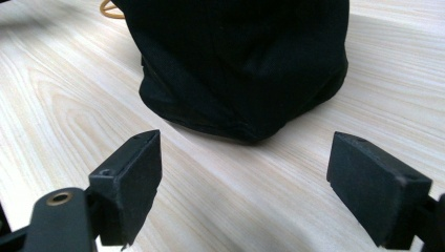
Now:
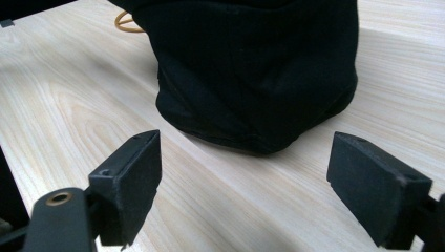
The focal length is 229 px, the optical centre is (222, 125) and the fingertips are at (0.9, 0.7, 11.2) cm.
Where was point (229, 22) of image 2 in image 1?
out of view
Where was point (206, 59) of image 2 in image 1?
[185, 40]
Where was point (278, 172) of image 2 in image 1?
[265, 161]
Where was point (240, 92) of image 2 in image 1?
[223, 76]
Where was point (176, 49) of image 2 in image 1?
[154, 30]
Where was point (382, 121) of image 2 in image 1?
[372, 108]
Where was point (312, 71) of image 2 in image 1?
[298, 54]
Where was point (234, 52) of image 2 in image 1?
[214, 32]
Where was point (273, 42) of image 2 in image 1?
[255, 21]
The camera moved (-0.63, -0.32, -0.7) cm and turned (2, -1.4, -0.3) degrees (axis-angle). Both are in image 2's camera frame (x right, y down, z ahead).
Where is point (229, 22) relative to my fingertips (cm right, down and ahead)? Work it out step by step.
Same point in image 1: out of view, so can't triangulate
Depth by eye ≈ 10.9 cm
Right of the camera = (x - centre x) * depth / focal length = (229 - 222) * 10.9 / 229 = 0.3 cm
Down from the camera = (y - centre y) * depth / focal length = (22 - 125) * 10.9 / 229 = -4.9 cm
Offset = (right, down, depth) - fingertips = (0.3, -4.9, 10.9) - (0.9, 0.7, 11.2) = (-0.6, -5.6, -0.3) cm
Is that point where the fingertips would close? no
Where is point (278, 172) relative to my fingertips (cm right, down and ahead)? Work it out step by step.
Same point in image 1: (265, 161)
Lens distortion: small
Without the rotation = (265, 161) rotated by (-2, 1.4, 0.3) degrees = (271, 170)
Disparity in x = 271 - 278 = -7 px, too small to triangulate
Depth by eye ≈ 15.9 cm
Right of the camera = (x - centre x) * depth / focal length = (278 - 222) * 15.9 / 229 = 3.9 cm
Down from the camera = (y - centre y) * depth / focal length = (172 - 125) * 15.9 / 229 = 3.3 cm
Offset = (right, down, depth) - fingertips = (3.9, 3.3, 15.9) - (0.9, 0.7, 11.2) = (3.0, 2.6, 4.7) cm
Is that point where the fingertips would close? no
